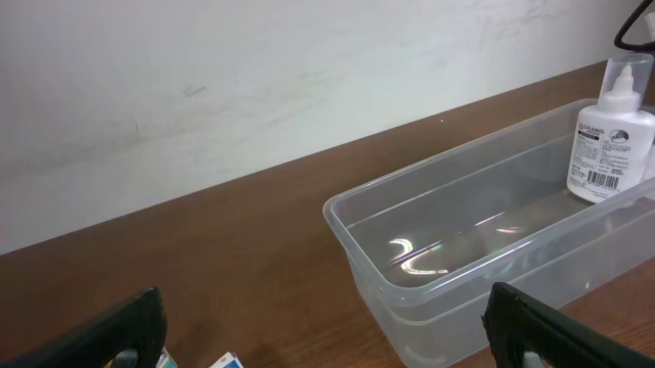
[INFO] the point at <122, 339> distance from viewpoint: 7.6 cm
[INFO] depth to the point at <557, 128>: 34.2 cm
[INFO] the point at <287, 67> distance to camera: 56.6 cm
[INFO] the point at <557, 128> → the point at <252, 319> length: 36.6 cm
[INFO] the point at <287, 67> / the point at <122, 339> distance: 54.5 cm
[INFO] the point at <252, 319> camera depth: 32.2 cm
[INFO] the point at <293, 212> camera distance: 47.8 cm
